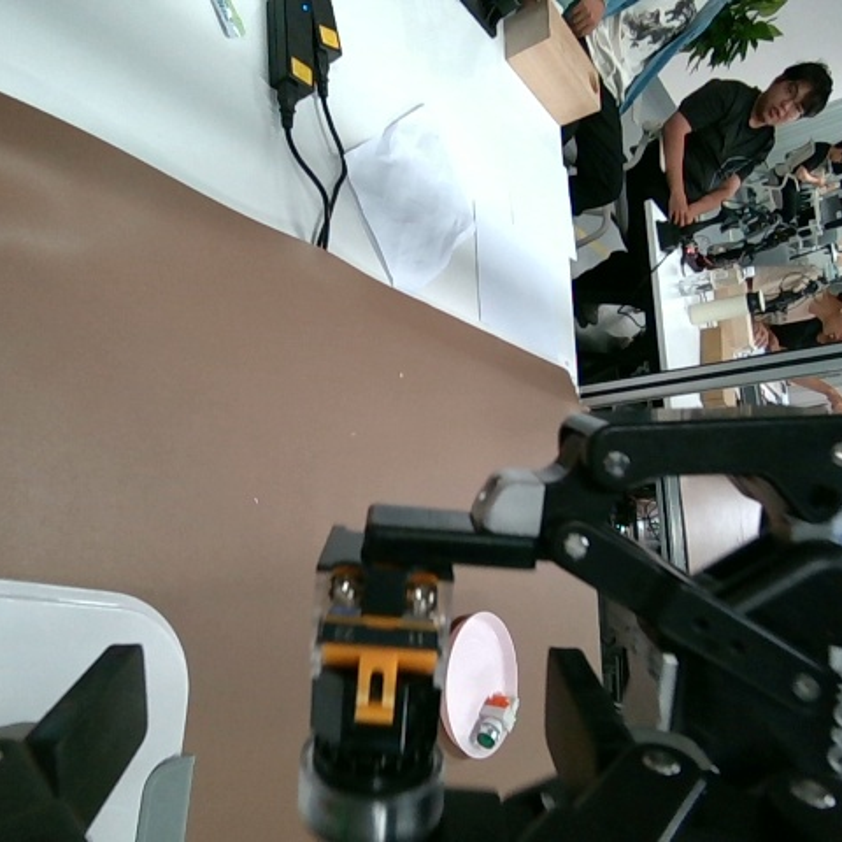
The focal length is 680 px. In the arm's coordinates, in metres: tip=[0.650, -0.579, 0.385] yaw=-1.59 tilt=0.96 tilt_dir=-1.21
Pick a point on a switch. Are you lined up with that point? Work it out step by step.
Switch: at (374, 676)
Where the gripper would land if it went straight down: (345, 685)
Gap right in the picture ≈ -0.009 m, after correcting for the viewing angle (in raw pixels, the point is right of the landing spot)
Gap up in the picture ≈ 0.005 m
Picture right, in the arm's axes = (cos(yaw), sin(yaw)) = (cos(-1.59), sin(-1.59)) = (-0.019, -1.000)
Picture up, in the arm's axes = (-sin(yaw), cos(yaw)) = (1.000, -0.019)
Move = gap right × picture right + gap up × picture up = -0.009 × (-0.019, -1.000) + 0.005 × (1.000, -0.019) = (0.005, 0.009) m
New position = tip + move = (0.650, -0.579) + (0.005, 0.009) = (0.655, -0.570) m
Distance to move = √(0.005² + 0.009²) = 0.010 m
Lined up (within 0.02 m)? 0.010 < 0.02, so yes
